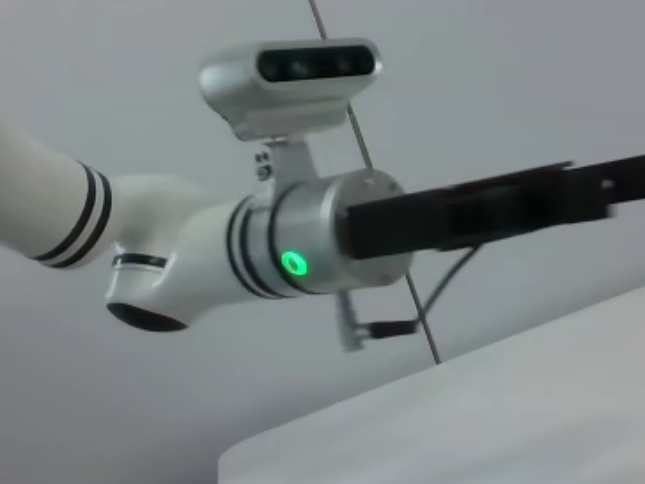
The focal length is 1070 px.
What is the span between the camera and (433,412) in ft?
2.616

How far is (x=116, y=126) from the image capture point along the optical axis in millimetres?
842

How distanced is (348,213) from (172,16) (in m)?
0.384

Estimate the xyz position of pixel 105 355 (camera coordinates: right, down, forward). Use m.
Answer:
(-0.172, 0.090, 0.865)

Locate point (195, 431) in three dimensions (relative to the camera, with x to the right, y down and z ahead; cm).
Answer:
(-10.2, 15.3, 88.3)

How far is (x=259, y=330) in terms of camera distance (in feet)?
2.892

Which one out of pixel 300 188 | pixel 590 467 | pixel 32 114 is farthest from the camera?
pixel 32 114

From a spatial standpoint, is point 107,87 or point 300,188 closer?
point 300,188

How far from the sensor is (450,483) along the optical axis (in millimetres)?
667

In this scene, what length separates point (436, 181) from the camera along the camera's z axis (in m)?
0.888

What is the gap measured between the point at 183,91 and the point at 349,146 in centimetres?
14.2

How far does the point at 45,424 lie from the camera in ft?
2.837

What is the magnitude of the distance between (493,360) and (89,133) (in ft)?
1.203

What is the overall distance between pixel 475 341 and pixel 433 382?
64 mm

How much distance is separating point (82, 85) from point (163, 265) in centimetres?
29.0

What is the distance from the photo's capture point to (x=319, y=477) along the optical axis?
750mm

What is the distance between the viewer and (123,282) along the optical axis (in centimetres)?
60.2

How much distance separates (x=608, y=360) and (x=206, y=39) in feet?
1.285

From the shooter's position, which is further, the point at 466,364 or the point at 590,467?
the point at 466,364

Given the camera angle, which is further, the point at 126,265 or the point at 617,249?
the point at 617,249

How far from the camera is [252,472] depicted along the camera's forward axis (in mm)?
810

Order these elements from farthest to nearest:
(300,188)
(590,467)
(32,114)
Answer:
(32,114) > (590,467) > (300,188)

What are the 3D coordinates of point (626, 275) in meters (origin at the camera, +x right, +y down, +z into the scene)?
(0.261, 0.029, 0.922)
